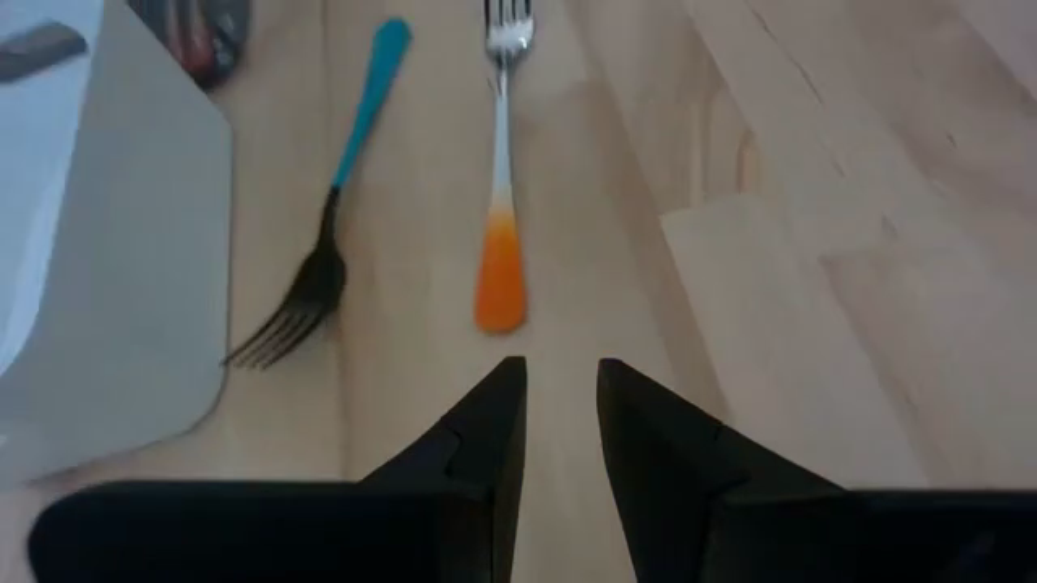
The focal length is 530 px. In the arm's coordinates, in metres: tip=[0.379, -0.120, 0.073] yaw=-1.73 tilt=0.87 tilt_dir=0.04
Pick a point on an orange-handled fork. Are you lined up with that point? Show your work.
Orange-handled fork: at (498, 306)
Spot straight below the gripper: (606, 460)
Gap right in the picture ≈ -0.036 m
Gap up in the picture ≈ 0.058 m
Picture right, in the arm's axes = (cos(yaw), sin(yaw)) = (cos(-1.73), sin(-1.73)) = (-0.159, -0.987)
Picture up, in the arm's axes = (-sin(yaw), cos(yaw)) = (0.987, -0.159)
Move = gap right * picture right + gap up * picture up = -0.036 * (-0.159, -0.987) + 0.058 * (0.987, -0.159) = (0.063, 0.026) m
Goal = tip + move = (0.379, -0.120) + (0.063, 0.026) = (0.442, -0.094) m
Distance to move = sqrt(0.063^2 + 0.026^2) = 0.068 m
Lined up (within 0.02 m)? 0.068 >= 0.02, so no
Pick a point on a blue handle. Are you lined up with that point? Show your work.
Blue handle: at (394, 33)
Spot straight below the gripper: (606, 460)
Gap right in the picture ≈ -0.093 m
Gap up in the picture ≈ 0.225 m
Picture right, in the arm's axes = (cos(yaw), sin(yaw)) = (cos(-1.73), sin(-1.73)) = (-0.159, -0.987)
Picture up, in the arm's axes = (-sin(yaw), cos(yaw)) = (0.987, -0.159)
Move = gap right * picture right + gap up * picture up = -0.093 * (-0.159, -0.987) + 0.225 * (0.987, -0.159) = (0.237, 0.056) m
Goal = tip + move = (0.379, -0.120) + (0.237, 0.056) = (0.616, -0.064) m
Distance to move = sqrt(0.237^2 + 0.056^2) = 0.244 m
Lined up (within 0.02 m)? 0.244 >= 0.02, so no
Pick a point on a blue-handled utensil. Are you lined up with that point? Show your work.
Blue-handled utensil: at (308, 305)
Spot straight below the gripper: (606, 460)
Gap right in the picture ≈ -0.119 m
Gap up in the picture ≈ 0.069 m
Picture right, in the arm's axes = (cos(yaw), sin(yaw)) = (cos(-1.73), sin(-1.73)) = (-0.159, -0.987)
Picture up, in the arm's axes = (-sin(yaw), cos(yaw)) = (0.987, -0.159)
Move = gap right * picture right + gap up * picture up = -0.119 * (-0.159, -0.987) + 0.069 * (0.987, -0.159) = (0.087, 0.106) m
Goal = tip + move = (0.379, -0.120) + (0.087, 0.106) = (0.466, -0.014) m
Distance to move = sqrt(0.087^2 + 0.106^2) = 0.137 m
Lined up (within 0.02 m)? 0.137 >= 0.02, so no
